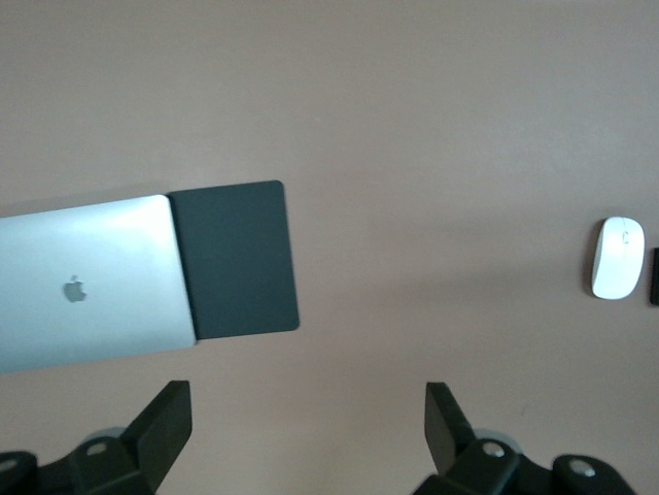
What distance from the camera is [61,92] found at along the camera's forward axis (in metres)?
0.518

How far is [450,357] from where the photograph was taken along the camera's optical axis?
1.873 feet

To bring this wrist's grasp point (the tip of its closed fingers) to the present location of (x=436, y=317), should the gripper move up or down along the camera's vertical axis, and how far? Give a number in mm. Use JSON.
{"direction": "down", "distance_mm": 30}

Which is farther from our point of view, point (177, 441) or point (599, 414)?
point (599, 414)

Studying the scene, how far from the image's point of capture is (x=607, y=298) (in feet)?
1.830

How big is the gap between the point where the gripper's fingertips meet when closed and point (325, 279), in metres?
0.390

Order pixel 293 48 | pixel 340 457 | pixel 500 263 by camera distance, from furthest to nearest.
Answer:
pixel 340 457 → pixel 500 263 → pixel 293 48

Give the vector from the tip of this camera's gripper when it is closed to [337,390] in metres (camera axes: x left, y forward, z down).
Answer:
(-0.017, 0.412, 0.137)

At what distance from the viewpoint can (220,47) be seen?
51.3 centimetres

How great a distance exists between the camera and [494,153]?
53.4 centimetres

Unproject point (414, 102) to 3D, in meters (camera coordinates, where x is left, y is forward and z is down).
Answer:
(-0.108, 0.524, -0.196)

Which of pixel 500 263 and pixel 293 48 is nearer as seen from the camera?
pixel 293 48

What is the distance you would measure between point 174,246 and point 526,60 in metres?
0.526

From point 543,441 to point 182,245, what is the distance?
596mm

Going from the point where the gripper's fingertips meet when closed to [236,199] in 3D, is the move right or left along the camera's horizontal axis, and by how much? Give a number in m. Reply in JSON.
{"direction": "left", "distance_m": 0.119}

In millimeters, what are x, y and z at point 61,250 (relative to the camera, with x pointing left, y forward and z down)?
(366, 533, -3)

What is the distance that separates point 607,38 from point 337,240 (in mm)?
439

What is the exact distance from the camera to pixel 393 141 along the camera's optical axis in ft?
1.740

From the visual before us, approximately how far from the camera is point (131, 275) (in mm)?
539

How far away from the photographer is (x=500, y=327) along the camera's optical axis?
0.566 metres

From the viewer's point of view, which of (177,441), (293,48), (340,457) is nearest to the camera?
(177,441)

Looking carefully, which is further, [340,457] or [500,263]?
[340,457]

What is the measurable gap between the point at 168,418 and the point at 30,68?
58.9 centimetres

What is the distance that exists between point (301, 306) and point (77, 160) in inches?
14.13

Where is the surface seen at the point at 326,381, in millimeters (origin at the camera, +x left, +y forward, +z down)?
(8, 574, 186)

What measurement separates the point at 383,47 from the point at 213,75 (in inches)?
8.81

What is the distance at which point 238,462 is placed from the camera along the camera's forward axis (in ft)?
1.936
